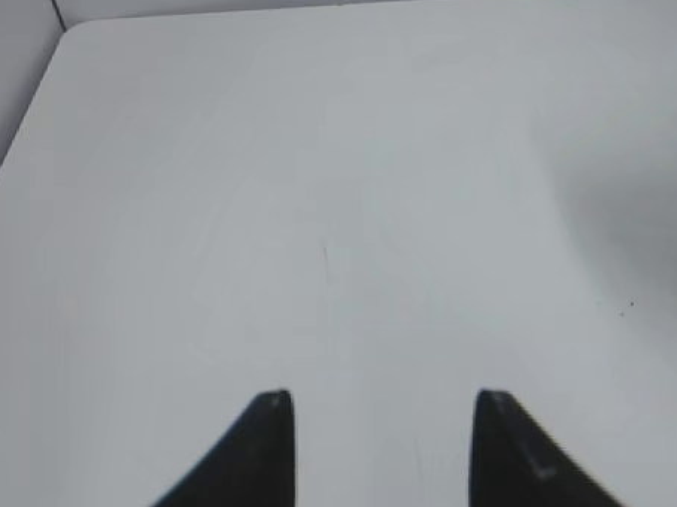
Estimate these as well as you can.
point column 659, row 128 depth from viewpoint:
0.541 m
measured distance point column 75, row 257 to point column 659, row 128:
0.428 m
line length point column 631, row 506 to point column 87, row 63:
0.565 m
